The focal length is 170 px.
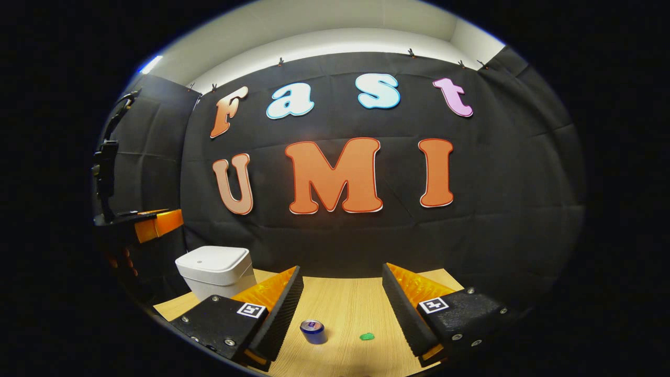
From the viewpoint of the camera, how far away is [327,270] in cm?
66.0

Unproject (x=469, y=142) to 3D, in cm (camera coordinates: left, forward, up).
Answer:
(-59.8, 53.1, 25.7)

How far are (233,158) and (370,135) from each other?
621 millimetres

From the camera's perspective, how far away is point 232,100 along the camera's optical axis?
669mm

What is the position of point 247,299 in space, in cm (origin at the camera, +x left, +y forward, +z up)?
(5.9, 8.0, -8.2)

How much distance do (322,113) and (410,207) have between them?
54.4cm

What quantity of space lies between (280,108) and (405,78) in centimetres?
60.6

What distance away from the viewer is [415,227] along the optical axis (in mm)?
588

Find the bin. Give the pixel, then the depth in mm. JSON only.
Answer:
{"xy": [214, 269], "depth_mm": 276}

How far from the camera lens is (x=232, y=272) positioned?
30.2 centimetres

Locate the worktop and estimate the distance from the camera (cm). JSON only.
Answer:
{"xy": [345, 303], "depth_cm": 47.6}

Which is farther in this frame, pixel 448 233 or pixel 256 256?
pixel 256 256

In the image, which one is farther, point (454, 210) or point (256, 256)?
point (256, 256)

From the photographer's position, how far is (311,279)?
66.9 cm

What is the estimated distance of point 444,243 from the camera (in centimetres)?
57.9

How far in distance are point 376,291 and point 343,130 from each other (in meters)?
0.732

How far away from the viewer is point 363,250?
0.624 meters

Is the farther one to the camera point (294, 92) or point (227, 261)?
point (294, 92)

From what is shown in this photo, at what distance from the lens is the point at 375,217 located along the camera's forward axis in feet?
1.980

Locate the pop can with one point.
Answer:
(313,331)
